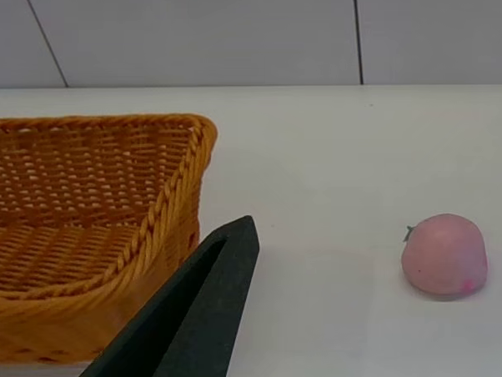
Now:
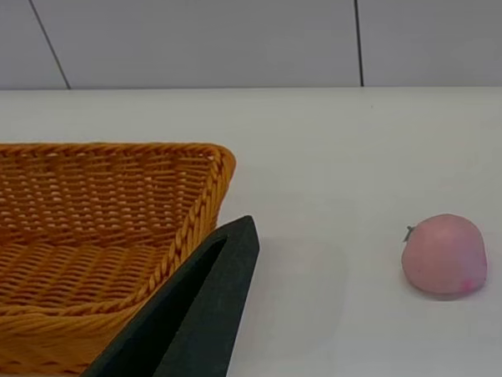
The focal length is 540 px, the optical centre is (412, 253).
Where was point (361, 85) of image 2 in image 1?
[360, 83]
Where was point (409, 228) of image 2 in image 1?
[409, 228]
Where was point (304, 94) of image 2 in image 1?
[304, 94]
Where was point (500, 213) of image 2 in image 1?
[500, 213]
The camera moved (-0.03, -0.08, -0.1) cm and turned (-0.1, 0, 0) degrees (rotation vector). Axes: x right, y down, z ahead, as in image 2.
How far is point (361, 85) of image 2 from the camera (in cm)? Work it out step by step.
Same point in image 1: (360, 83)
Lens distortion: small
Corrected for the turn = (360, 83) rotated by (0.1, 0, 0) degrees = (360, 82)
Shift in y = 82 - 85 = -3 px, too small to triangulate
Estimated depth ≈ 72.9 cm
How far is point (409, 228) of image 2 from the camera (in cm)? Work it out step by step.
Same point in image 1: (409, 228)
Lens distortion: small
Corrected for the turn = (409, 228) rotated by (0.1, 0, 0) degrees = (409, 227)
Shift in y = 227 - 228 = -1 px, too small to triangulate
Estimated depth ≈ 47.4 cm
